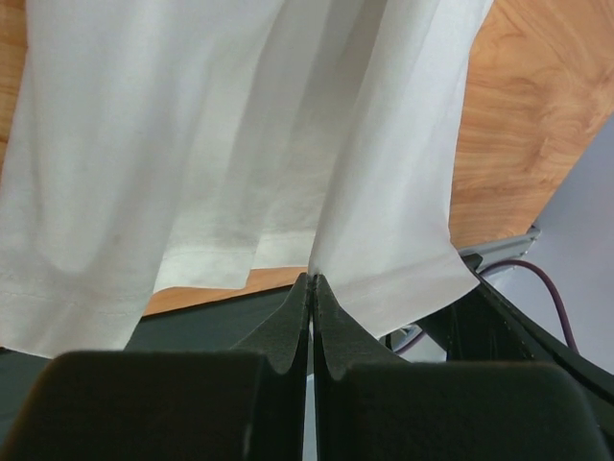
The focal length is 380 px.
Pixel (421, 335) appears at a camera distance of 46 cm.
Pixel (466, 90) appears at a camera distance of 24 cm.
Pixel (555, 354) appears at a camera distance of 18 cm.
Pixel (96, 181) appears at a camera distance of 12 cm.
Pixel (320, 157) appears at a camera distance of 19 cm.
